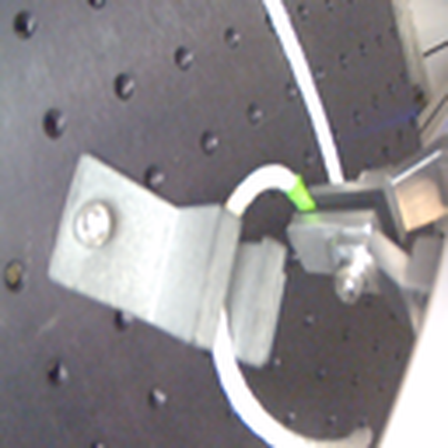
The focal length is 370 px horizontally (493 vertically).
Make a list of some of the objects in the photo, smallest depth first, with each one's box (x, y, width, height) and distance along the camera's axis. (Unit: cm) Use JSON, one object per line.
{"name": "silver screw", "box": [74, 203, 38, 45], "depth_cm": 9.7}
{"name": "metal bracket", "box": [49, 154, 238, 214], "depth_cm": 10.8}

